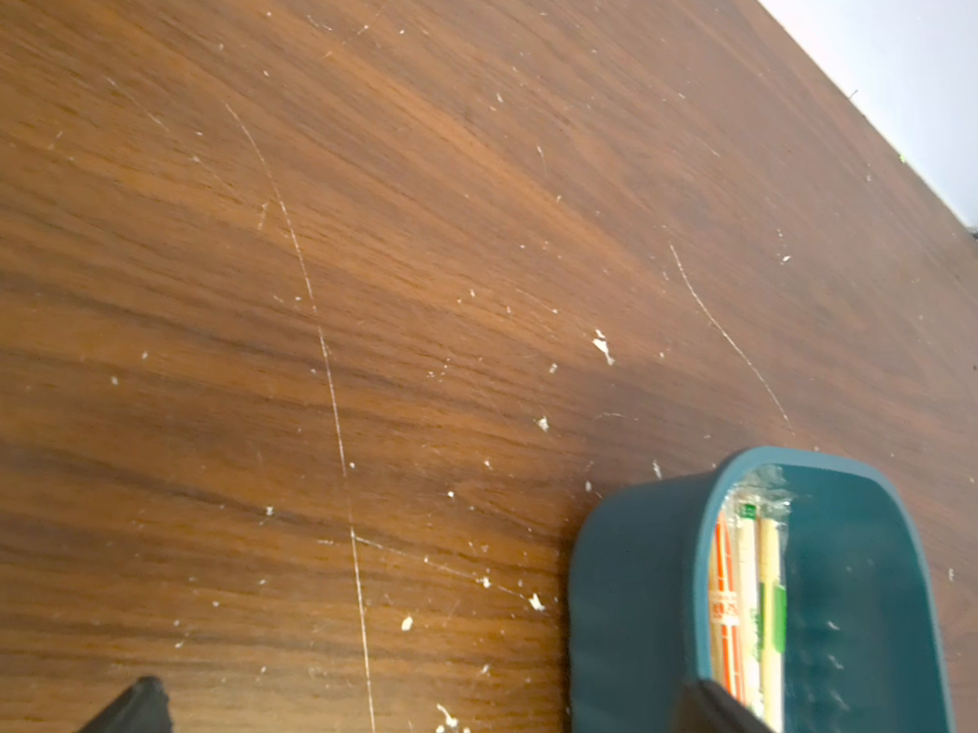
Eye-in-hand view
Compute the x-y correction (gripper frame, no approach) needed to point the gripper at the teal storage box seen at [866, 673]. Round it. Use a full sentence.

The alignment correction needed for the teal storage box seen at [866, 673] in gripper coordinates is 8 inches right and 5 inches down.

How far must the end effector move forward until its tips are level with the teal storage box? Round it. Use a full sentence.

Measured along the approach axis, the fingertips are short of the teal storage box by 4 inches.

